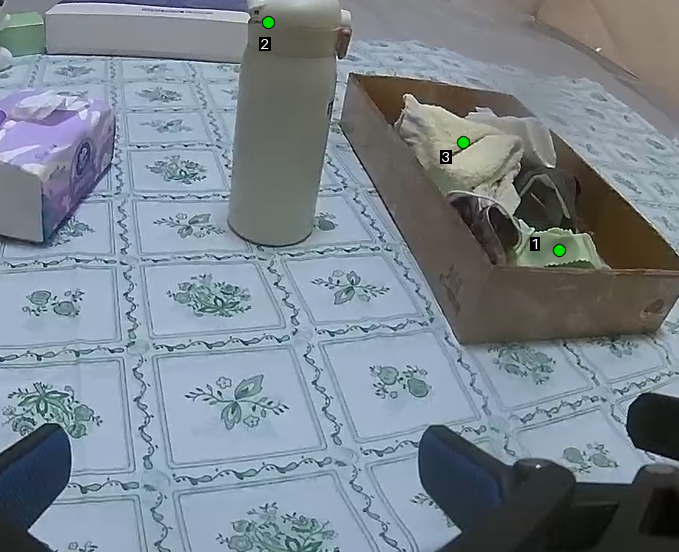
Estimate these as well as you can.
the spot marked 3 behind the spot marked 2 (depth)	17.8 cm
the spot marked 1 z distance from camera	39.8 cm
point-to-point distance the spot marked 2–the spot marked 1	25.4 cm
